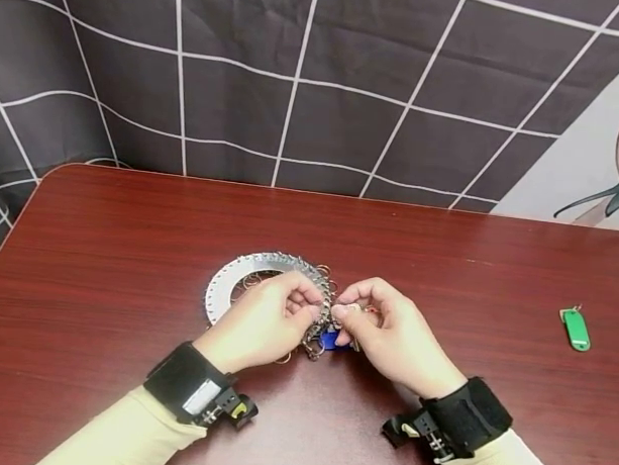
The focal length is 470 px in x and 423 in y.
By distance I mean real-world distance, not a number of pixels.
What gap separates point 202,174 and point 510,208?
427 millimetres

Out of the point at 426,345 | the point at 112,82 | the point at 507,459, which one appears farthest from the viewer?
the point at 112,82

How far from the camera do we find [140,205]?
0.626 m

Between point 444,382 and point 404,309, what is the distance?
80 mm

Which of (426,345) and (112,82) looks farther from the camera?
(112,82)

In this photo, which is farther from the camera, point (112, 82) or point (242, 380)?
point (112, 82)

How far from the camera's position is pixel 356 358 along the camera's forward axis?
0.519 metres

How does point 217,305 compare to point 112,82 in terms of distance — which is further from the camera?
point 112,82

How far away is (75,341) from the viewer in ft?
1.587

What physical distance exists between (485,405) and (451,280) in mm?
233

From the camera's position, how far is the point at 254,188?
26.53 inches

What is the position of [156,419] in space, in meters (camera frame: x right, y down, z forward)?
(-0.123, 0.166, 0.360)

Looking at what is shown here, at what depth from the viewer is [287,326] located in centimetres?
42.7

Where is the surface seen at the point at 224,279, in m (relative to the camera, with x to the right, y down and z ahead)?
(-0.097, 0.059, 0.538)

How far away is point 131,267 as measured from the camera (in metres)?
0.556

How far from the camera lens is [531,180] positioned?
2.041ft

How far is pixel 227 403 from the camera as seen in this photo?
1.281ft

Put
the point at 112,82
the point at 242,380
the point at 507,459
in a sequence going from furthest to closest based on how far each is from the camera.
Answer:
the point at 112,82, the point at 242,380, the point at 507,459

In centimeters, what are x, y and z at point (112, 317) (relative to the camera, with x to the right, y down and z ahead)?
(-21.8, 10.5, 50.8)

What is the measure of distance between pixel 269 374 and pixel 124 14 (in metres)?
0.431

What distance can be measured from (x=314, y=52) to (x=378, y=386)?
1.284 feet

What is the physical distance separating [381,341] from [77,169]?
48.7cm

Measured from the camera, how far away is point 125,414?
13.88 inches
